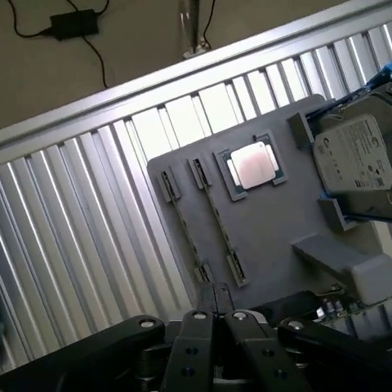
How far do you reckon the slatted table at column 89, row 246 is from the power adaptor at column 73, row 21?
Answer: ~1103 millimeters.
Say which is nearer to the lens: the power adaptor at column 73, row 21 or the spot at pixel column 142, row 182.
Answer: The spot at pixel column 142, row 182.
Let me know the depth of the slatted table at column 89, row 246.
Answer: ~357 millimeters.
